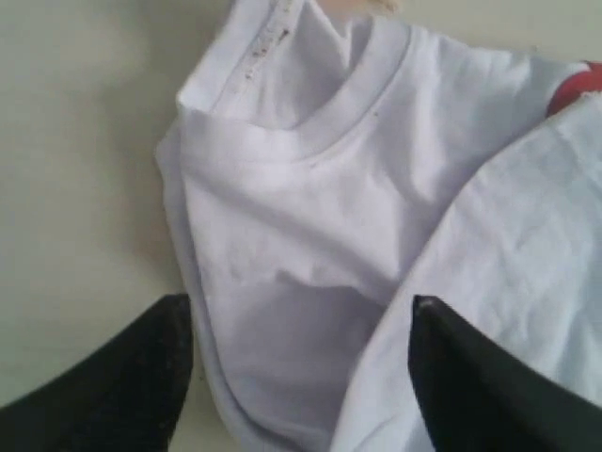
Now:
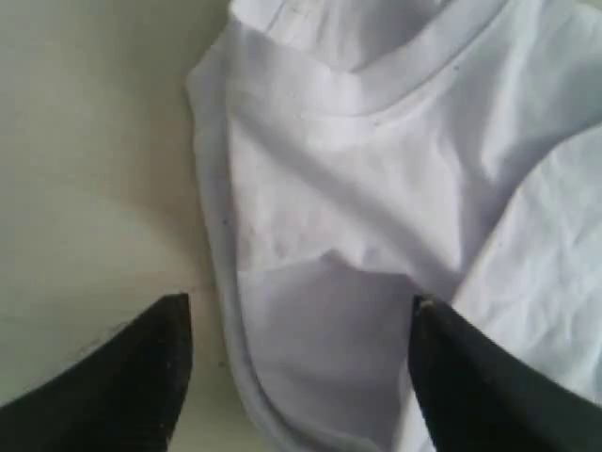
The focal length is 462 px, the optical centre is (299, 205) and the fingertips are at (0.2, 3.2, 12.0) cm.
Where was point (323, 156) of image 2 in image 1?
[262, 196]
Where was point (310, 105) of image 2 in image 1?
[246, 159]
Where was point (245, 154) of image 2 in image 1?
[196, 202]
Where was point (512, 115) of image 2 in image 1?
[434, 144]
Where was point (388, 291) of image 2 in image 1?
[340, 303]
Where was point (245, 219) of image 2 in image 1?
[201, 253]
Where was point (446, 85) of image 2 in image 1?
[370, 127]
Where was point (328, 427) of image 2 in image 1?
[290, 423]
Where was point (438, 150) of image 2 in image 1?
[374, 180]
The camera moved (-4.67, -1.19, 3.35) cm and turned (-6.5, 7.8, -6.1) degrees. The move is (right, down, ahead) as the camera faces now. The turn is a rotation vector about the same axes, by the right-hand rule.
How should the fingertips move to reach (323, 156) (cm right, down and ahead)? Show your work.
Match in image 1: (262, 196)
Lens distortion: small
With the camera's turn undone = (262, 196) rotated by (6.5, -7.8, 6.1) degrees = (201, 135)
Parallax in x = 201 - 323 = -122 px
Pixels from centre = 201 - 299 = -98 px
Depth = (focal length · move right - pixels from centre · move ahead) / parallax = (462 · (-4.67) - (-98) · 3.35) / (-122) = (-2157.54 - (-328.3)) / (-122) = -1829.24 / (-122) = 15.0 cm
Right of the camera = (x - centre x) · depth / focal length = (323 - 299) · 15.0 / 462 = 0.8 cm
Down from the camera = (y - centre y) · depth / focal length = (156 - 205) · 15.0 / 462 = -1.6 cm
From the fingertips = (right, down, depth) - fingertips = (0.8, -1.6, 15.0) - (0.2, 3.2, 12.0) = (0.6, -4.8, 3.0) cm
Would closing now pinch that exact spot? no
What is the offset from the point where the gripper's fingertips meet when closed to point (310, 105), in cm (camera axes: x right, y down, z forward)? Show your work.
Match in image 1: (246, 159)
Lens distortion: small
With the camera's turn undone = (246, 159) rotated by (6.5, -7.8, 6.1) degrees = (188, 94)
Parallax in x = 188 - 310 = -122 px
Pixels from centre = 188 - 299 = -111 px
Depth = (focal length · move right - pixels from centre · move ahead) / parallax = (462 · (-4.67) - (-111) · 3.35) / (-122) = (-2157.54 - (-371.85)) / (-122) = -1785.69 / (-122) = 14.6 cm
Right of the camera = (x - centre x) · depth / focal length = (310 - 299) · 14.6 / 462 = 0.3 cm
Down from the camera = (y - centre y) · depth / focal length = (105 - 205) · 14.6 / 462 = -3.2 cm
From the fingertips = (right, down, depth) - fingertips = (0.3, -3.2, 14.6) - (0.2, 3.2, 12.0) = (0.1, -6.4, 2.6) cm
Would closing now pinch that exact spot? no
